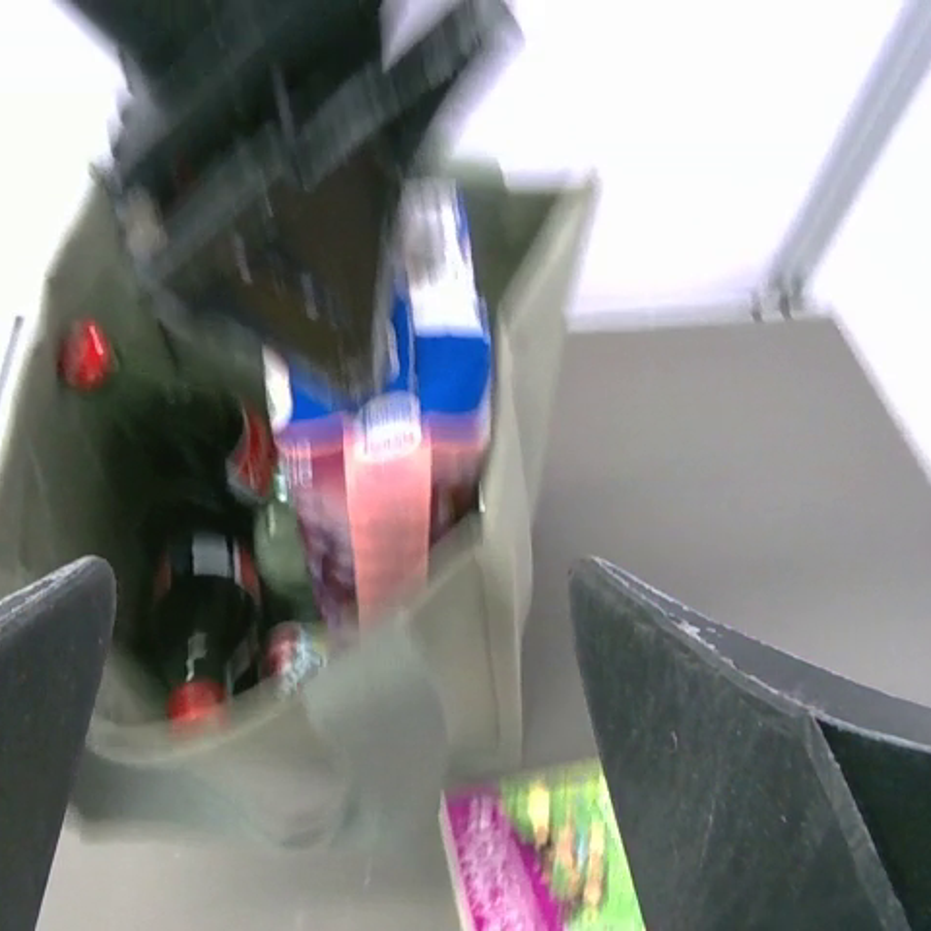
Q1. For a narrow frame that holds only half the photo, left or right, which half should go in so the red cap at (x=84, y=359) is excluded?
A1. right

Q2. If the red cap at (x=84, y=359) slid sideways at a constant speed, which way, left or right, would get it out of the photo later?
A2. right

